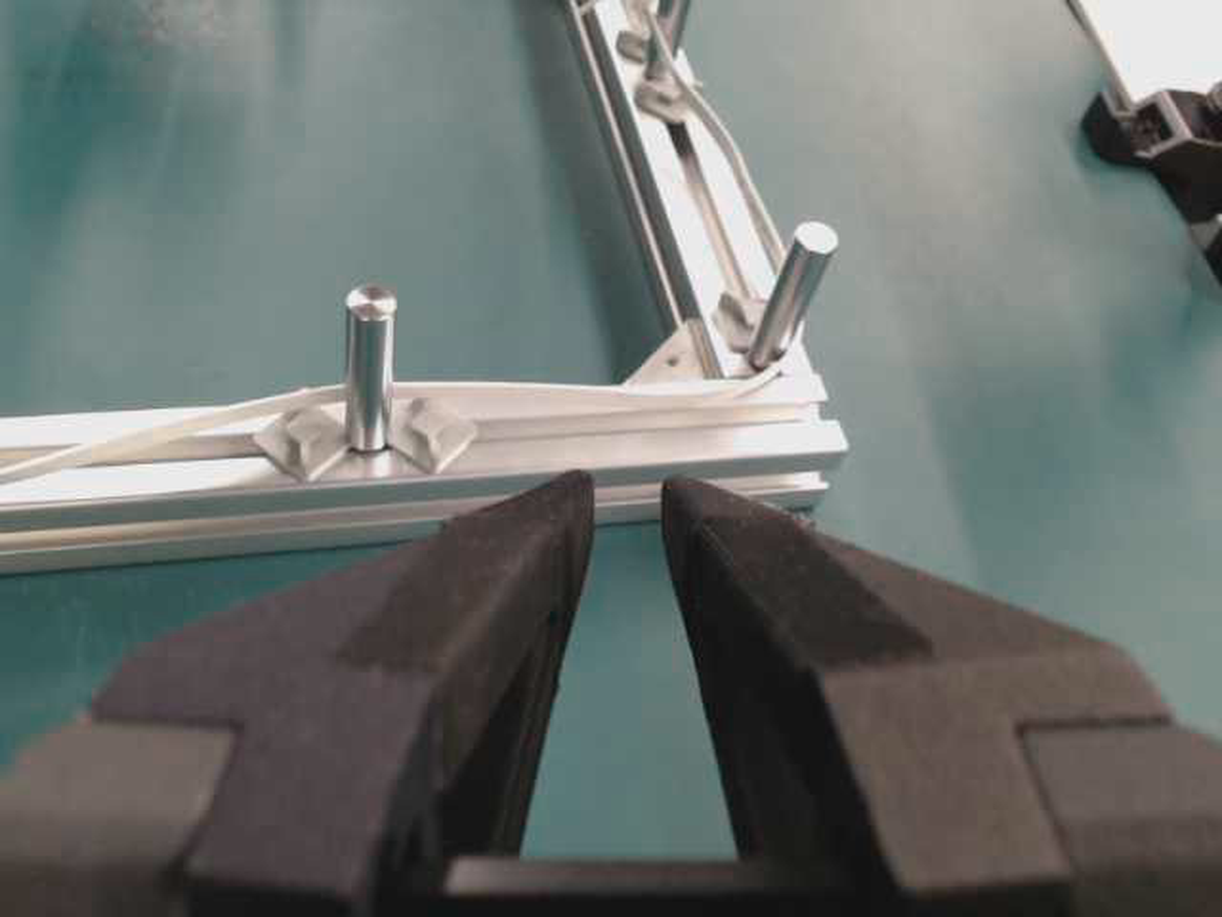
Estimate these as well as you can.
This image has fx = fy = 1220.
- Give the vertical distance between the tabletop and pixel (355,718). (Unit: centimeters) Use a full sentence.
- Relative to the tabletop, the height of pixel (355,718) is 23.6 cm.
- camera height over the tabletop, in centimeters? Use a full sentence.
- The lens's height over the tabletop is 29.5 cm.
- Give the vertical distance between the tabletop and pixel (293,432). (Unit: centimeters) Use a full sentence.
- Measured up from the tabletop, pixel (293,432) is at 3.6 cm.
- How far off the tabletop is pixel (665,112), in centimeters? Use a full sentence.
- Pixel (665,112) is 3.1 cm above the tabletop.
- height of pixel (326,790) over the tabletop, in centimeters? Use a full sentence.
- Pixel (326,790) is 23.8 cm above the tabletop.
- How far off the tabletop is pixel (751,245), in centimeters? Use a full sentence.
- Relative to the tabletop, the height of pixel (751,245) is 2.7 cm.
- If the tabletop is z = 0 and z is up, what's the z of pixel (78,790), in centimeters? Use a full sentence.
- Pixel (78,790) is 23.6 cm above the tabletop.
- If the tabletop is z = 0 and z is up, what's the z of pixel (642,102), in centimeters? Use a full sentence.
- Measured up from the tabletop, pixel (642,102) is at 2.9 cm.
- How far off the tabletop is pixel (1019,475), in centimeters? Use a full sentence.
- Pixel (1019,475) is 0.0 cm above the tabletop.
